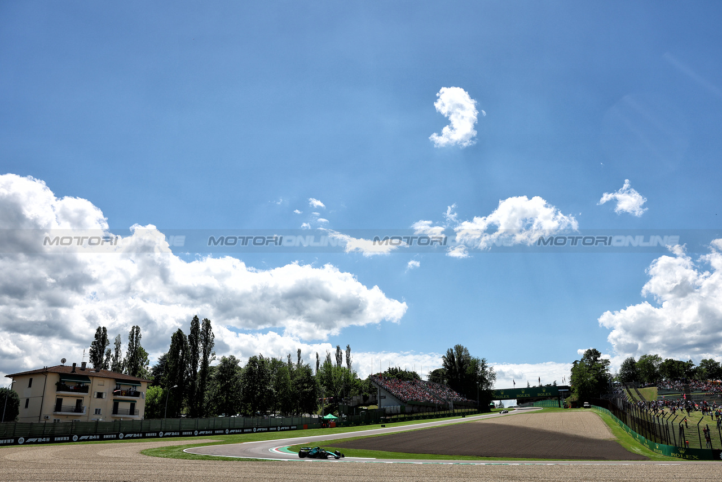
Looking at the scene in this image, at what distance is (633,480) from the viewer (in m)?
23.1

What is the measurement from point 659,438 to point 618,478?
18.9m

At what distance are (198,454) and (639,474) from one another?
1210 inches

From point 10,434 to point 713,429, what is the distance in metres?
70.5

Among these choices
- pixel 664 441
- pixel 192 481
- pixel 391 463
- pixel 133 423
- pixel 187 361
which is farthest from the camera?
pixel 187 361

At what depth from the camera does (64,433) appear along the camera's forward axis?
46.3 metres

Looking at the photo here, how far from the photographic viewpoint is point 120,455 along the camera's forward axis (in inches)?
1316

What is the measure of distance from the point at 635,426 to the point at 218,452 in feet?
141

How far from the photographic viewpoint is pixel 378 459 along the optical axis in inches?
1337

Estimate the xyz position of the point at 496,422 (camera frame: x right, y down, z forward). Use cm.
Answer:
(2202, 2944, 7288)

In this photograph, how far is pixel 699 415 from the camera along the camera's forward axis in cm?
6344

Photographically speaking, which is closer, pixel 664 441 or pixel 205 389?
pixel 664 441

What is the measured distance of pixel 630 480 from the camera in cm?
2311

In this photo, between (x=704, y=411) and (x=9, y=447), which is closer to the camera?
(x=9, y=447)

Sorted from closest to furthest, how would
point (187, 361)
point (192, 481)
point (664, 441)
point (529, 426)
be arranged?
point (192, 481)
point (664, 441)
point (529, 426)
point (187, 361)

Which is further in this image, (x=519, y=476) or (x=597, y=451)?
(x=597, y=451)

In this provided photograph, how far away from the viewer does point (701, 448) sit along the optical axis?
112 ft

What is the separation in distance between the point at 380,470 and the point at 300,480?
6.10m

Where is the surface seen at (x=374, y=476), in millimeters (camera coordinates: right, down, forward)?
(722, 12820, 24438)

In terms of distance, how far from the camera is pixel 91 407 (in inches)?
2534

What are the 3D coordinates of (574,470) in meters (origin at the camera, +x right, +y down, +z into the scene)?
(12.69, 13.66, 26.67)

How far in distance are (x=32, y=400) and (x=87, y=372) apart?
23.2 ft

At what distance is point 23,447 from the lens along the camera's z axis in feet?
128
